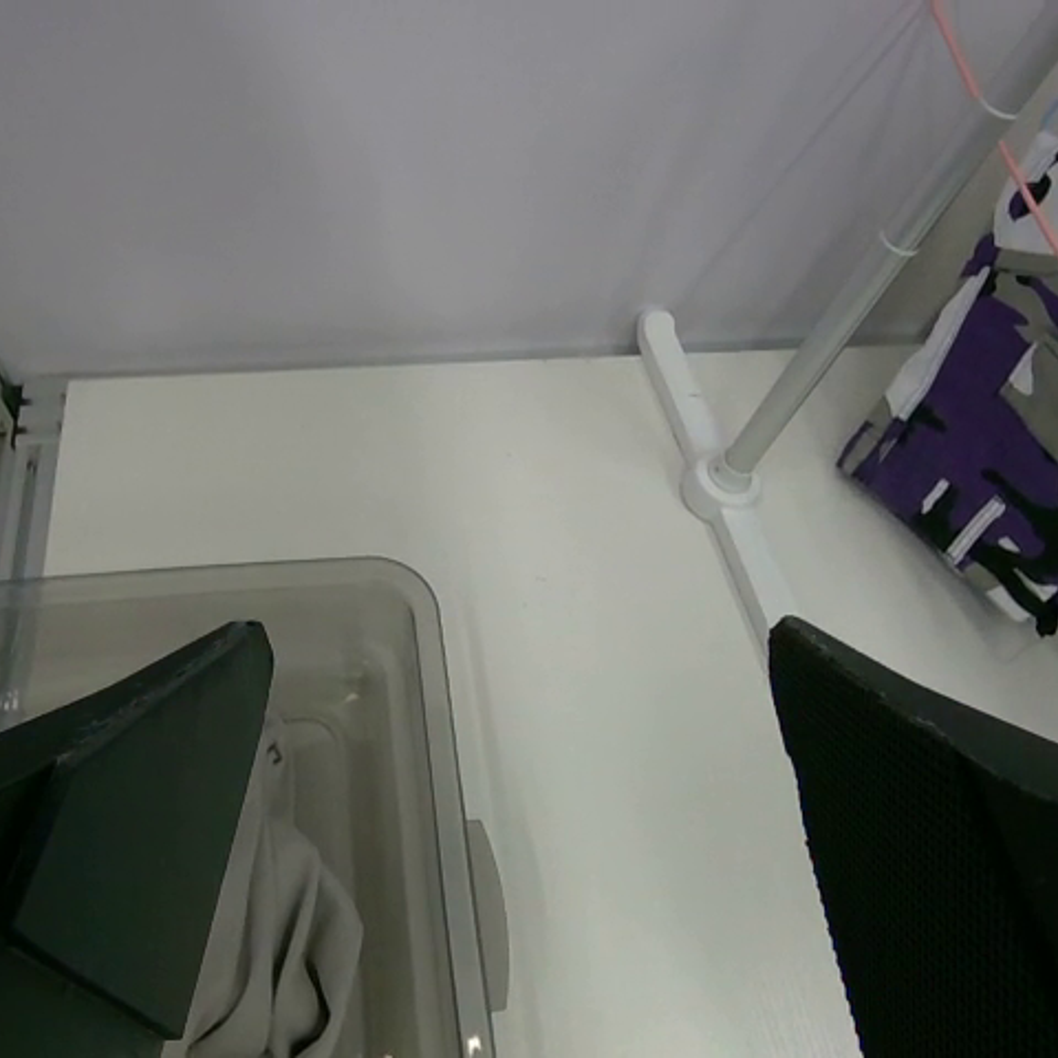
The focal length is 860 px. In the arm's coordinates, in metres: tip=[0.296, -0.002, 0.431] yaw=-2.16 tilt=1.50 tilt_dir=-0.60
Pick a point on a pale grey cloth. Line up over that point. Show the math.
Pale grey cloth: at (285, 946)
Spot straight below the gripper: (446, 967)
Offset right in the picture: about -0.079 m
Offset up in the picture: about 0.007 m
Picture right, in the arm's axes = (cos(yaw), sin(yaw)) = (cos(-2.16), sin(-2.16)) = (-0.556, -0.831)
Picture up, in the arm's axes = (-sin(yaw), cos(yaw)) = (0.831, -0.556)
Move = offset right * picture right + offset up * picture up = -0.079 * (-0.556, -0.831) + 0.007 * (0.831, -0.556) = (0.050, 0.062) m
Goal = tip + move = (0.296, -0.002) + (0.050, 0.062) = (0.346, 0.060) m
Length of the move = sqrt(0.050^2 + 0.062^2) = 0.080 m
Lined up to begin with (within 0.02 m)? 0.080 >= 0.02, so no
